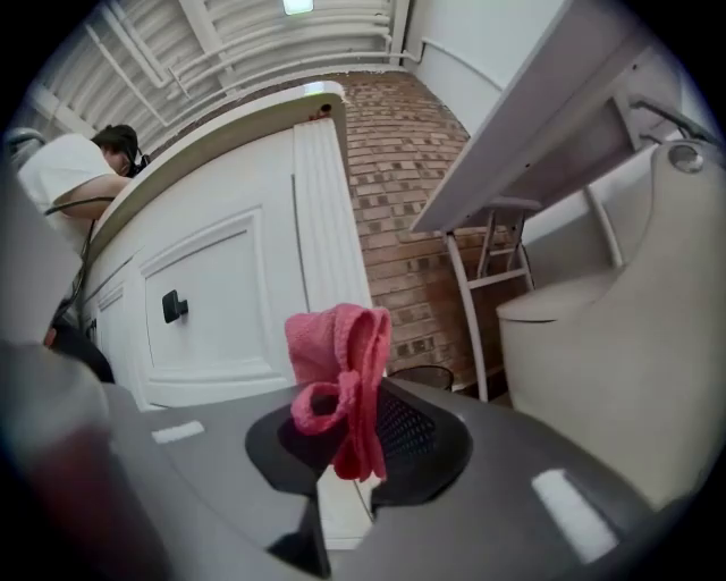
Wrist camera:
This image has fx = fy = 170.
Out of point (425, 267) and the fluted post @ (330, 250), which is closer in? Reply in plain English. The fluted post @ (330, 250), it seems.
What's the depth of point (368, 372) in this frame? Reply in plain English. Close to 0.093 m.
In the actual world, the fluted post @ (330, 250) is how far from point (411, 421)? Reply in plain English. Straight line: 0.129 m.
ok so point (419, 210) and point (411, 421), which one is further away from the camera in this shot
Reply in plain English. Looks like point (419, 210).
